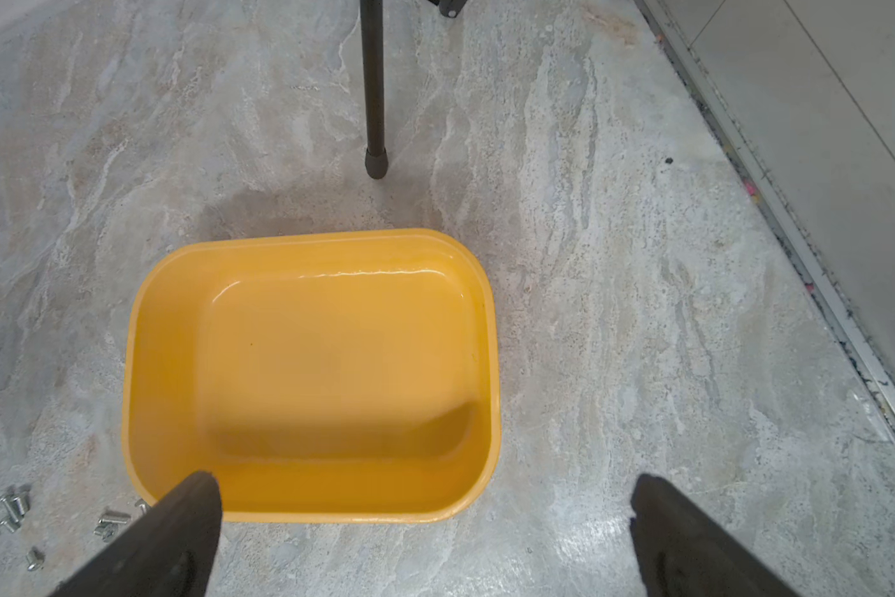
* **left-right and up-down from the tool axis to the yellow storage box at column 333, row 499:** left by 2.4 in and down by 6.9 in
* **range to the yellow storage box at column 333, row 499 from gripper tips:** 8.8 in
